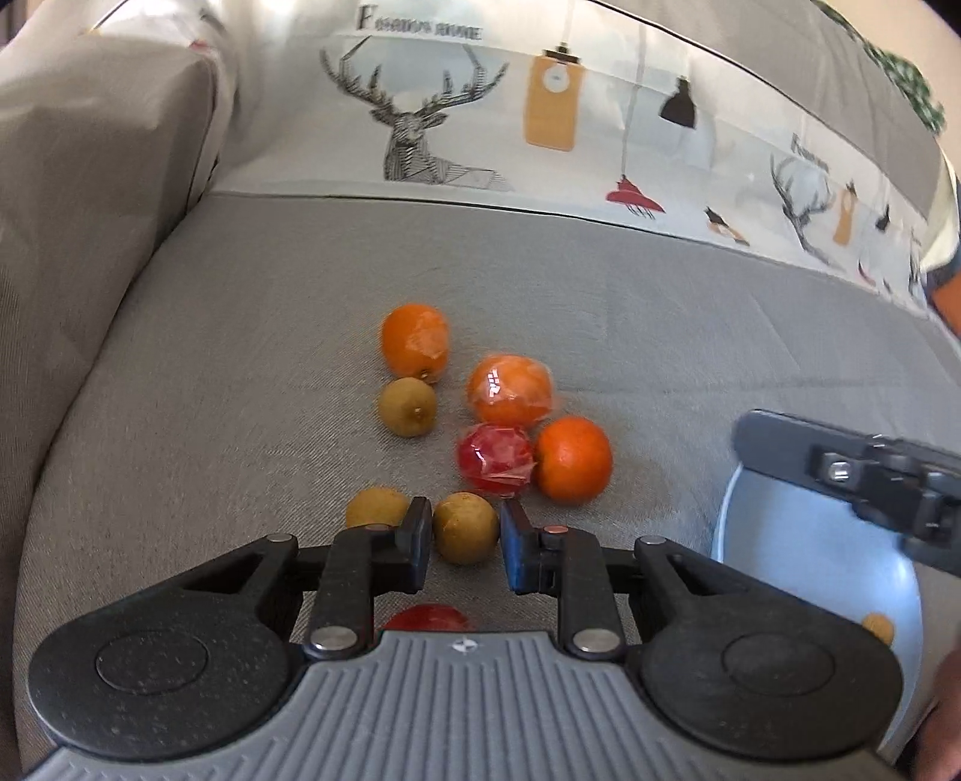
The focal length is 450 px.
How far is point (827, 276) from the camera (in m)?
0.495
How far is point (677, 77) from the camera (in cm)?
39.1
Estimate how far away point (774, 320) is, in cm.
35.9
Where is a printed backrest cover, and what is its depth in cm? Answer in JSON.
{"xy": [510, 120], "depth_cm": 40.8}
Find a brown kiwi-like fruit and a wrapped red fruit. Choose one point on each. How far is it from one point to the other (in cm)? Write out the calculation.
Brown kiwi-like fruit: pixel (465, 527), depth ≈ 14.1 cm
Wrapped red fruit: pixel (495, 460), depth ≈ 18.0 cm
Difference across the image ≈ 2.1 cm
Depth difference = 18.0 - 14.1 = 3.9 cm
Straight-line distance = sqrt(difference across the image^2 + depth difference^2) = sqrt(2.1^2 + 3.9^2) = 4.4 cm
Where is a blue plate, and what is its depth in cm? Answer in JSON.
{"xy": [799, 558], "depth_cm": 19.3}
